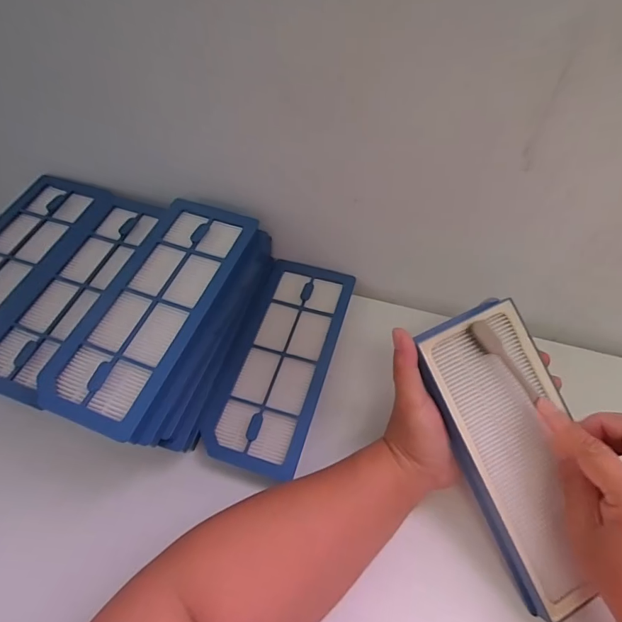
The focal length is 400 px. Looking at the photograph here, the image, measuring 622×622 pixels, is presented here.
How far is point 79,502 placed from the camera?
1.584 ft

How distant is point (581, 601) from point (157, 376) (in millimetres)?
321

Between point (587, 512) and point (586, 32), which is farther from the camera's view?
point (587, 512)

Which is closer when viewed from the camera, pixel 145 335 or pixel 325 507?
pixel 325 507

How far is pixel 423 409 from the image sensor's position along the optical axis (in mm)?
278

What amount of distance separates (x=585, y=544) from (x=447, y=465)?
0.086 m

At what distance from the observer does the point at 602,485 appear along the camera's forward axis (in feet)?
0.768

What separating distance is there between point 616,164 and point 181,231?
32.6cm

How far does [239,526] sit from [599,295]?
0.337 metres

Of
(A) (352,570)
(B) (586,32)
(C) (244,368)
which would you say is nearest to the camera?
(B) (586,32)

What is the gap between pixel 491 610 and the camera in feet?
0.935

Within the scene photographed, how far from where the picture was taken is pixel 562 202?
0.284 m

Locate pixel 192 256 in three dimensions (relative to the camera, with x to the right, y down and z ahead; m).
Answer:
(-0.101, -0.046, 0.346)

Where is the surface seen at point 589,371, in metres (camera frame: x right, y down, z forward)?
(0.281, 0.061, 0.409)

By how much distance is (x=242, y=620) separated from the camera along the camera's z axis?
238 millimetres

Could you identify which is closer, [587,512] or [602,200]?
[587,512]

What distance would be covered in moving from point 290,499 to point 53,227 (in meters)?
0.349

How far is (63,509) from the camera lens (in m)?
0.473

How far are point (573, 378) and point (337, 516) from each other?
30.2 centimetres

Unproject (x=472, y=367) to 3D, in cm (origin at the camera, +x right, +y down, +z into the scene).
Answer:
(11.5, 4.0, 28.7)

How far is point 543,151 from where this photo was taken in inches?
10.16

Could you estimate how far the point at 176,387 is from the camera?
0.985 ft

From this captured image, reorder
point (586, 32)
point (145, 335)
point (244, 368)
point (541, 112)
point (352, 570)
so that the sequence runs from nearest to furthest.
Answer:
point (586, 32)
point (541, 112)
point (352, 570)
point (145, 335)
point (244, 368)
